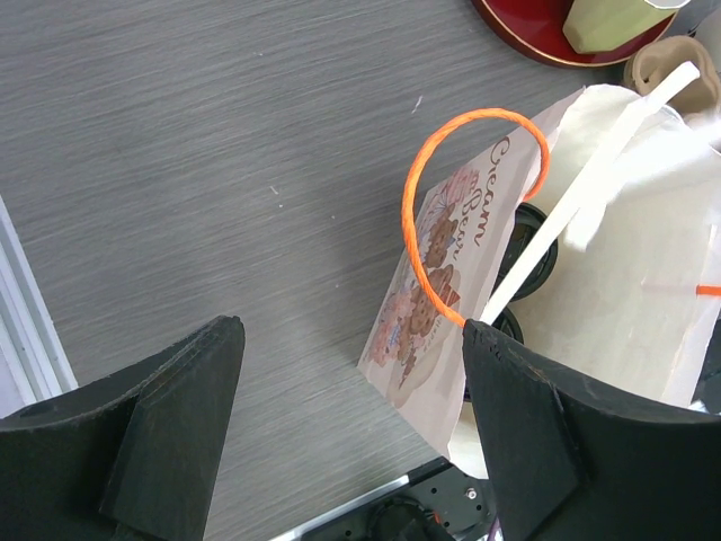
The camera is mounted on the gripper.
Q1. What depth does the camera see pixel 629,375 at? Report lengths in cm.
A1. Around 27.0 cm.

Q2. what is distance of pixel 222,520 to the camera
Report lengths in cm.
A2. Around 44.1 cm.

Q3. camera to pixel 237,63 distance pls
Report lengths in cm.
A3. Around 45.8 cm.

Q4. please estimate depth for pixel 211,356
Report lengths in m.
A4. Around 0.115 m.

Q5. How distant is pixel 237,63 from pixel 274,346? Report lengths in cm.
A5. Around 29.6 cm.

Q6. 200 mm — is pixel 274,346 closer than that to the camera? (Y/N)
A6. N.

